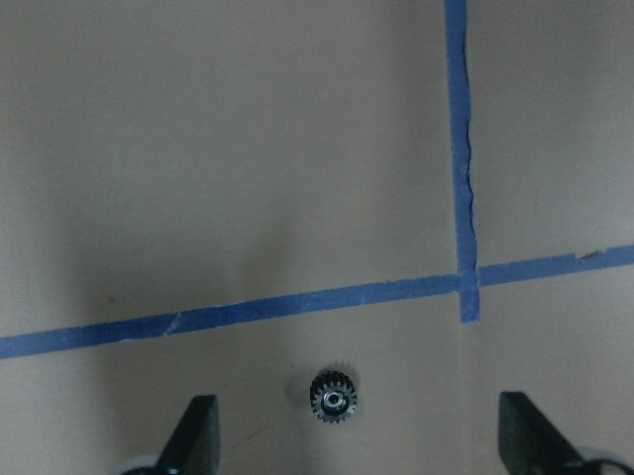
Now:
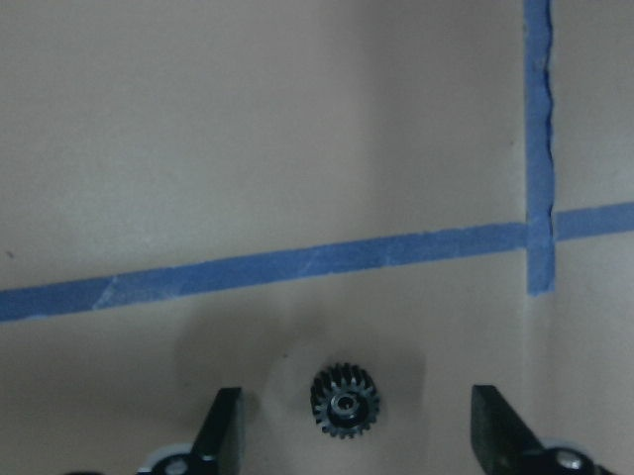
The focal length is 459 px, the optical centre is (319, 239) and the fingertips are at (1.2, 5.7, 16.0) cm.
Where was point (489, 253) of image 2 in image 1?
[433, 295]
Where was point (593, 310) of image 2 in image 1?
[510, 334]
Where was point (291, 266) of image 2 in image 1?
[297, 305]
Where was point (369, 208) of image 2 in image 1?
[348, 265]
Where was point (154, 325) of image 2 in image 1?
[204, 346]
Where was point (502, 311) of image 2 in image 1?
[443, 335]
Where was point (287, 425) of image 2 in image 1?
[293, 413]
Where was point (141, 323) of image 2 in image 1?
[195, 344]
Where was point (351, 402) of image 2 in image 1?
[337, 398]
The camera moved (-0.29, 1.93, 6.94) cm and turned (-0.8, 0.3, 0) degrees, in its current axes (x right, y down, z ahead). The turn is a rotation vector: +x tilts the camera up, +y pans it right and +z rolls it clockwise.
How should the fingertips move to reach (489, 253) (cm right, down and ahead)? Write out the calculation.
Same point in image 1: (433, 295)
Lens distortion: small
Without the rotation = (433, 295) rotated by (0.8, -0.3, 0) degrees = (430, 288)
Parallax in x = 430 - 489 = -59 px
Pixels from centre = 430 - 319 = 111 px
Depth = (focal length · move right - pixels from centre · move ahead) / parallax = (459 · (-0.29) - 111 · 6.94) / (-59) = (-133.11 - 770.34) / (-59) = -903.45 / (-59) = 15.3 cm
Right of the camera = (x - centre x) · depth / focal length = (489 - 319) · 15.3 / 459 = 5.7 cm
Down from the camera = (y - centre y) · depth / focal length = (253 - 239) · 15.3 / 459 = 0.5 cm
From the fingertips = (right, down, depth) - fingertips = (5.7, 0.5, 15.3) - (1.2, 5.7, 16.0) = (4.5, -5.2, -0.7) cm
Between the fingers? no
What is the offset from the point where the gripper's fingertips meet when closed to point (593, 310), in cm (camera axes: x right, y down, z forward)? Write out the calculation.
Same point in image 1: (510, 334)
Lens distortion: small
Without the rotation = (510, 334) rotated by (0.8, -0.3, 0) degrees = (507, 327)
Parallax in x = 507 - 593 = -86 px
Pixels from centre = 507 - 319 = 188 px
Depth = (focal length · move right - pixels from centre · move ahead) / parallax = (459 · (-0.29) - 188 · 6.94) / (-86) = (-133.11 - 1304.72) / (-86) = -1437.83 / (-86) = 16.7 cm
Right of the camera = (x - centre x) · depth / focal length = (593 - 319) · 16.7 / 459 = 10.0 cm
Down from the camera = (y - centre y) · depth / focal length = (310 - 239) · 16.7 / 459 = 2.6 cm
From the fingertips = (right, down, depth) - fingertips = (10.0, 2.6, 16.7) - (1.2, 5.7, 16.0) = (8.8, -3.1, 0.7) cm
Between the fingers? no
